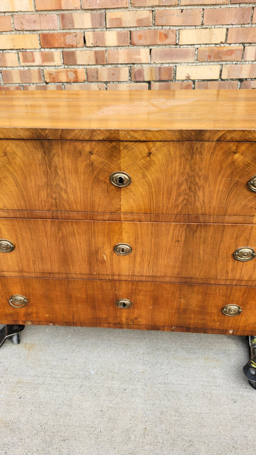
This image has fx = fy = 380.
The red brick located at (227, 15) is how far from the camera? Roughly is fine. -> Approx. 1.6 metres
What's the real length of the red brick located at (227, 15), longest dimension? Roughly is fine. -> Approx. 0.2 metres
